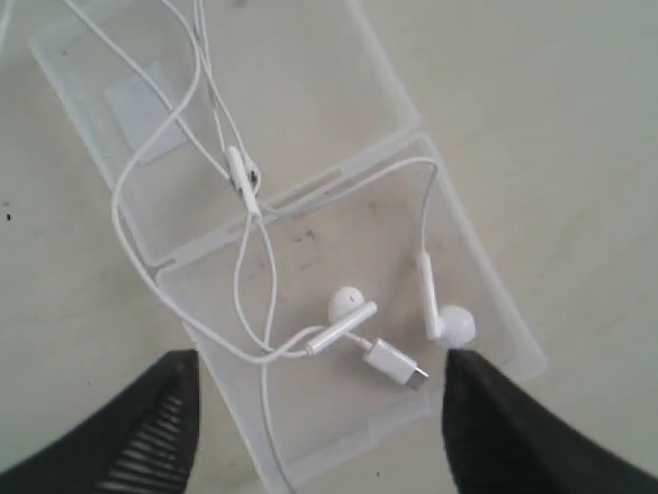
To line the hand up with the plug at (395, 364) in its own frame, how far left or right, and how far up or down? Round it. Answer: In the end effector's frame, pointing the fingers straight at the plug at (395, 364) calls for a shift of 3 cm right and 4 cm down.
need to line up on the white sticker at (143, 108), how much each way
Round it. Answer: In the plane at right angles to the fingers, the tool must move to align with the white sticker at (143, 108) by 7 cm left and 5 cm up.
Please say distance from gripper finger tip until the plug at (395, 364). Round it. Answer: The distance from the fingertips to the plug at (395, 364) is 10 cm.
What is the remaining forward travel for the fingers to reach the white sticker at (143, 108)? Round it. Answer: To be level with the white sticker at (143, 108), the gripper must still advance 12 cm.
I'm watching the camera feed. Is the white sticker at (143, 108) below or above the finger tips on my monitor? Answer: The white sticker at (143, 108) appears above the finger tips in the photo.
